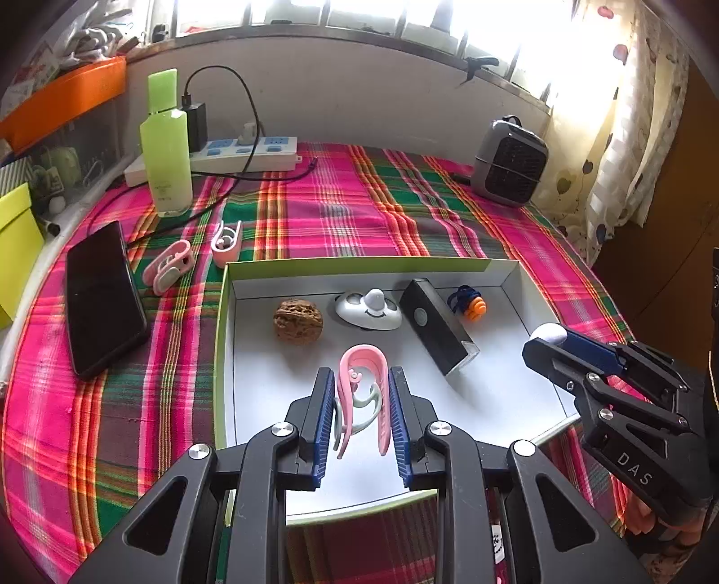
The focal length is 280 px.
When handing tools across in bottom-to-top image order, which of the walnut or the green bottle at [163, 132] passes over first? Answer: The walnut
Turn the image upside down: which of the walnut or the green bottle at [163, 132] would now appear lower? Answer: The green bottle
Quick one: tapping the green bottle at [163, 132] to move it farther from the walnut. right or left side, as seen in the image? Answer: Right
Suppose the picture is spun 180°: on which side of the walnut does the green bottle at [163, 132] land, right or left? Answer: Right
